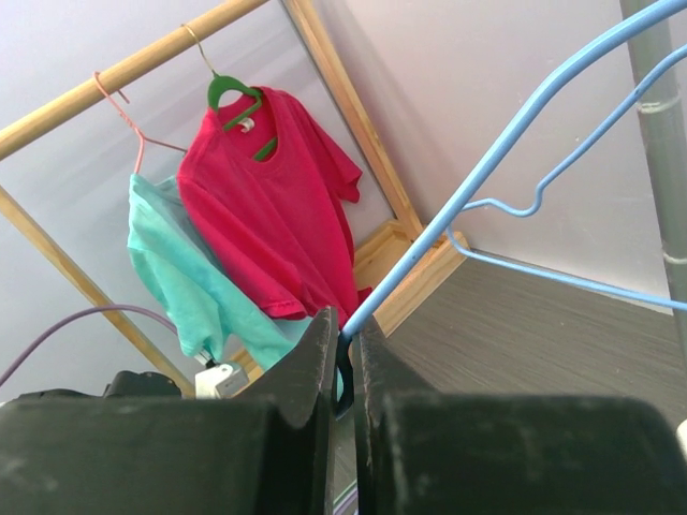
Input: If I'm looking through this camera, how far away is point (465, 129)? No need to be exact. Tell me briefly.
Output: Somewhere near 28 inches.
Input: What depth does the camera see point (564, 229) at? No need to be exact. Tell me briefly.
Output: Estimated at 27 inches.
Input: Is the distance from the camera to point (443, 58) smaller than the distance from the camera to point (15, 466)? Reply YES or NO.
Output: NO.
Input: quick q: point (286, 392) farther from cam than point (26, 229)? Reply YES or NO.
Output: NO.
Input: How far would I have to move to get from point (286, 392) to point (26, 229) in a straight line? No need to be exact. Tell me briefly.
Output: Best guess: 26 inches.
